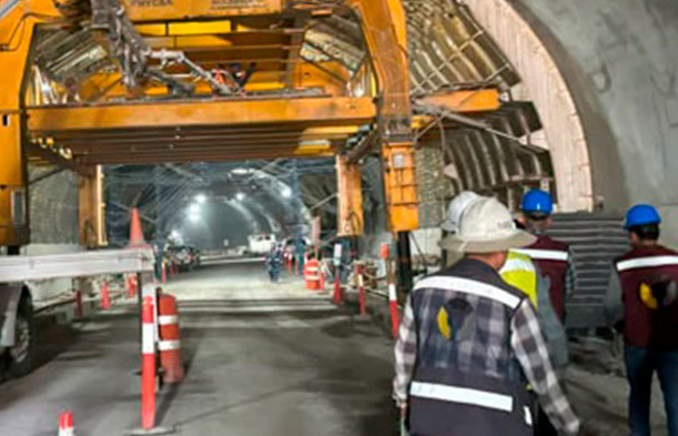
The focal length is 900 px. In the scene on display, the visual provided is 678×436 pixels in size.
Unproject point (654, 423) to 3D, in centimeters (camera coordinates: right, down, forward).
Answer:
(262, 177, 821)

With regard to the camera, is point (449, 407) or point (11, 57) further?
point (11, 57)

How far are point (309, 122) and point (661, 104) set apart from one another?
17.4 feet

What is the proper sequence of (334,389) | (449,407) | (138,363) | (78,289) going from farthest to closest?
1. (78,289)
2. (138,363)
3. (334,389)
4. (449,407)

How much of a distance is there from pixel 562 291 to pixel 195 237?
4870 cm

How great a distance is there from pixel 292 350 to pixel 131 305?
11.1 m

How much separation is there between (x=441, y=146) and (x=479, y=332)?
18.2 m

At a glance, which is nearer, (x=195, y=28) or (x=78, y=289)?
(x=195, y=28)

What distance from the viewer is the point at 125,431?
7539mm

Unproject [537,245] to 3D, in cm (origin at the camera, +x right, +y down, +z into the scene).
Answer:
(129, 20, 638)

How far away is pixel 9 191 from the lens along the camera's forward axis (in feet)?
41.7

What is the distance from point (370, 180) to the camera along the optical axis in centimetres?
2590

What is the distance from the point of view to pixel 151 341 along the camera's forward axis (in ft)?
25.9

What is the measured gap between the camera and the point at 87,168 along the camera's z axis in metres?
21.2

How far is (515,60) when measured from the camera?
16.0 meters

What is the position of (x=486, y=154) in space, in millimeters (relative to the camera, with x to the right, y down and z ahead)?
(2970, -1283, 19894)

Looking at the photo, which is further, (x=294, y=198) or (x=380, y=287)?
(x=294, y=198)

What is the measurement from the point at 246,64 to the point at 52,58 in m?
4.75

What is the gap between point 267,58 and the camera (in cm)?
2028

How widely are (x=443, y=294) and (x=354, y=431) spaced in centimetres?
442

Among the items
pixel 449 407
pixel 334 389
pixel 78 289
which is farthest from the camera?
pixel 78 289

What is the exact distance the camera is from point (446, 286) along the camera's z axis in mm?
3549

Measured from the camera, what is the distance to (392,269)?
1587cm
